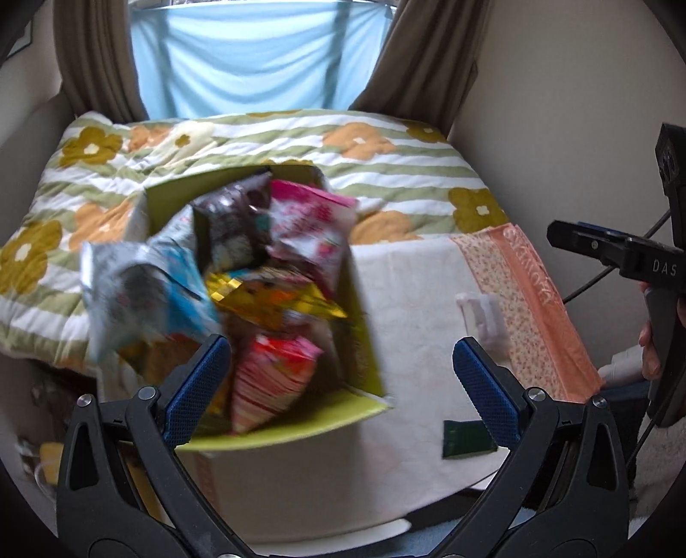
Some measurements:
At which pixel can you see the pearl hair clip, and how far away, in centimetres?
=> No pearl hair clip in view, so I can't say.
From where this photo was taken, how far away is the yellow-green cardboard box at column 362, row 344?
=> roughly 22.9 cm
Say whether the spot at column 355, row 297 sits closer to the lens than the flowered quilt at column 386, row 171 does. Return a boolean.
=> true
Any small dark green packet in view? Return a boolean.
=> true
